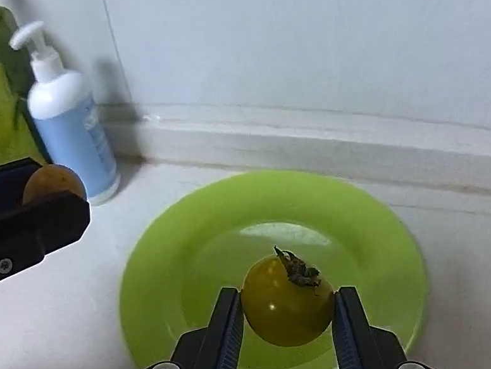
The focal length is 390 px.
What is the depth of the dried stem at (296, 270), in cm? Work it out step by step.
Actual size ≈ 1.4 cm
Edges: (279, 259), (318, 285)
Apparent size = √((318 − 279)² + (285 − 259)²) = 47 px
Distance from the camera = focal length × actual size ÷ apparent size = 390 × 1.4 ÷ 47 = 11.6 cm
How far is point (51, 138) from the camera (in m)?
0.298
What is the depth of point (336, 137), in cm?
34.6
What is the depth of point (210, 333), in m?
0.094
